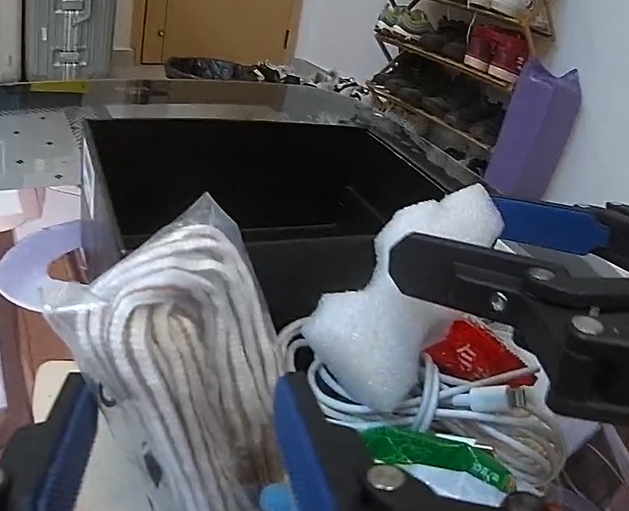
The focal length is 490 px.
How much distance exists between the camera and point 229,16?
7.541ft

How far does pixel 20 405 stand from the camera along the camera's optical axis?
0.149 meters

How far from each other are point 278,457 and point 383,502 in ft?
0.210

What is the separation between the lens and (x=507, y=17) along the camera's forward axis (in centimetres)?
126.4

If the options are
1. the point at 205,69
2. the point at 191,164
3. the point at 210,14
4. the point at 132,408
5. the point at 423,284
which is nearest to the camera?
the point at 132,408

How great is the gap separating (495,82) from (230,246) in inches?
58.31

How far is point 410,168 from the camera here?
10.14 inches

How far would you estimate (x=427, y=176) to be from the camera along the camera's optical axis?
0.250 m

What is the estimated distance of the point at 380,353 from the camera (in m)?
0.148

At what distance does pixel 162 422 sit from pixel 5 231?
193 mm

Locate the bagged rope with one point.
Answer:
(183, 365)

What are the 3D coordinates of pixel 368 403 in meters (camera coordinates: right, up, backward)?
(0.019, -0.046, -0.150)

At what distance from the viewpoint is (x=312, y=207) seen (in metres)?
0.298

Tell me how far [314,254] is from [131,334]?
0.238 feet

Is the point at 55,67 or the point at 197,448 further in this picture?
the point at 55,67

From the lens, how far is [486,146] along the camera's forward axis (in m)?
1.466

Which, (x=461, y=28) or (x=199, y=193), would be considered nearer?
(x=199, y=193)

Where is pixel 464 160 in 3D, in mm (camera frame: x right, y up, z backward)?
(523, 314, -1594)
